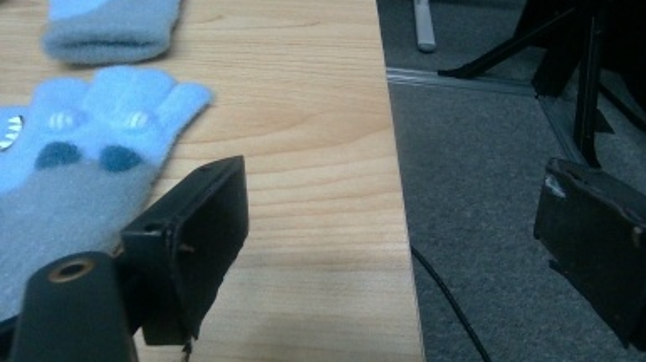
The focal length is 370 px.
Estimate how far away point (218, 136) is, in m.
0.166
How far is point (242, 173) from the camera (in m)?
0.092
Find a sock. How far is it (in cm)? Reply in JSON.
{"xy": [111, 17], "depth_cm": 19.8}
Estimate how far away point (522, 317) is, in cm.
73.2
